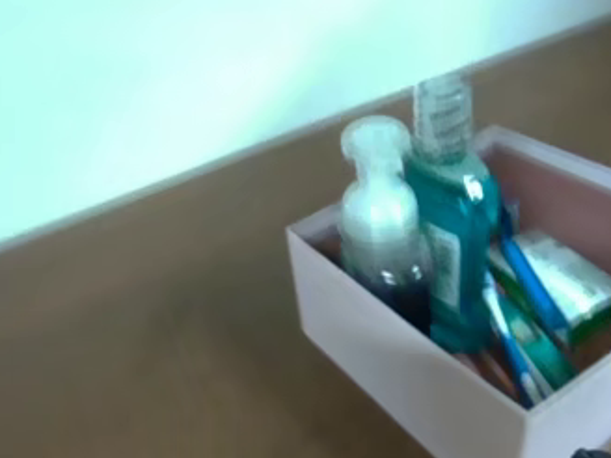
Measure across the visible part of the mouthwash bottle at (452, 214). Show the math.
Physical size ≈ 4.2 cm
Edge pixels: (423, 219), (498, 207)
Apparent size = √((498 − 423)² + (219 − 207)²) = 76 px
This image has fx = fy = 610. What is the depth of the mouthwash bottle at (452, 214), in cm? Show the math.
Depth = focal length × physical size / apparent size = 610 × 4.2 / 76 = 33.7 cm
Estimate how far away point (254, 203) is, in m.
0.594
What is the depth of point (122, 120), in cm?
60.5
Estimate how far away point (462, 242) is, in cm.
35.2
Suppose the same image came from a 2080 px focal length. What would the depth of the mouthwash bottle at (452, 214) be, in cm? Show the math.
Depth = focal length × physical size / apparent size = 2080 × 4.2 / 76 = 114.9 cm
